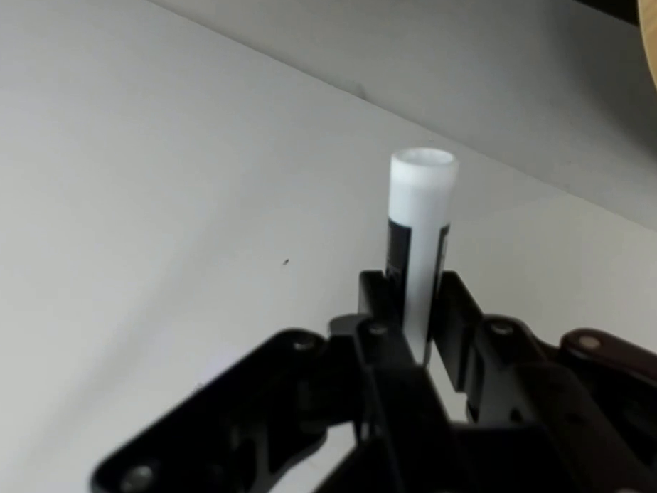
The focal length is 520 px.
The difference in camera distance, the spot at [505, 146] minus the marker at pixel [423, 198], is forty-five centimetres.
The camera is separated from the spot at [592, 310] by forty-two centimetres.
The image puts the spot at [300, 215] at a depth of forty centimetres.
The distance from the marker at pixel [423, 198] to the spot at [300, 215] is twenty-six centimetres.
